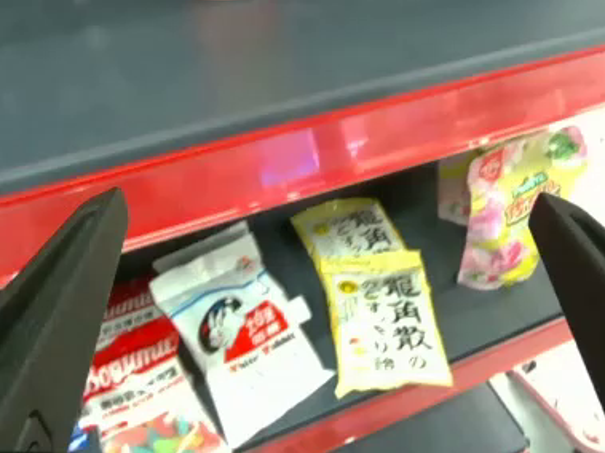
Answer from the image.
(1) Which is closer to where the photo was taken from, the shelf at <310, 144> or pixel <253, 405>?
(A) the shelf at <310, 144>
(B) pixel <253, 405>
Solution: (A) the shelf at <310, 144>
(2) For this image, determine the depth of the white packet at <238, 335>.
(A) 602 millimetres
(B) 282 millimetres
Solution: (A) 602 millimetres
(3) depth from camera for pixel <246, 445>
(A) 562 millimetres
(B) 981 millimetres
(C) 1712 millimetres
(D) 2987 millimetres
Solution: (A) 562 millimetres
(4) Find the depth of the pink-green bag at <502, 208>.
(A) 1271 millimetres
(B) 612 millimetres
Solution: (B) 612 millimetres
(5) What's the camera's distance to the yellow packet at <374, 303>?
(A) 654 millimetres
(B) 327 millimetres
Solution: (A) 654 millimetres
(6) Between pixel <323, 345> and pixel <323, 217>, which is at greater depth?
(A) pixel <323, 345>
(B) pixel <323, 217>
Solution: (B) pixel <323, 217>
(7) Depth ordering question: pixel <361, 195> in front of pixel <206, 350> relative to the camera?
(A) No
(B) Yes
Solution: (A) No
